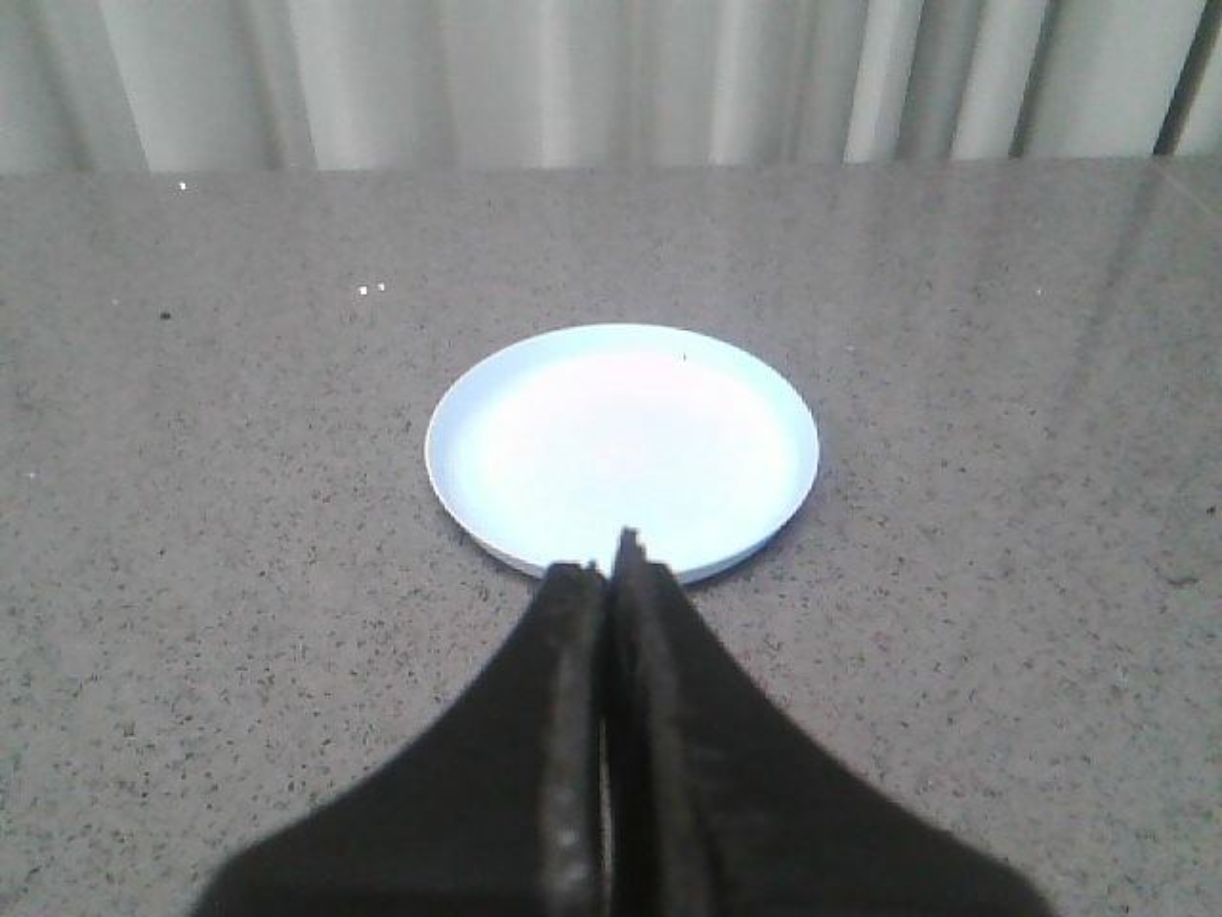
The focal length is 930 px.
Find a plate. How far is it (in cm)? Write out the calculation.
Location: (592, 430)
Endpoints: (426, 441), (817, 461)
Apparent span = sqrt((817 - 426)^2 + (461 - 441)^2) = 392 px
True span ≈ 18.2 cm
Distance from the camera = focal length * true span / apparent span = 930 * 18.2 / 392 = 43.2 cm
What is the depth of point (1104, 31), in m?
0.702
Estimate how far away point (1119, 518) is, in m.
0.420
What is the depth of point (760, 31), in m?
0.675
